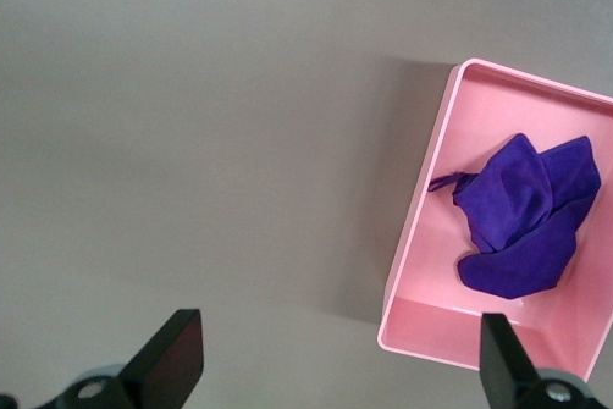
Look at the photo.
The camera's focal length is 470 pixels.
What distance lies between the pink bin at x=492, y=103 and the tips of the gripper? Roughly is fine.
0.43 metres

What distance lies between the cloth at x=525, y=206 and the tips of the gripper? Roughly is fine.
0.43 metres

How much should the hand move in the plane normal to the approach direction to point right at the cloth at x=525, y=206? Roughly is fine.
right 0.19 metres, then down 0.05 metres

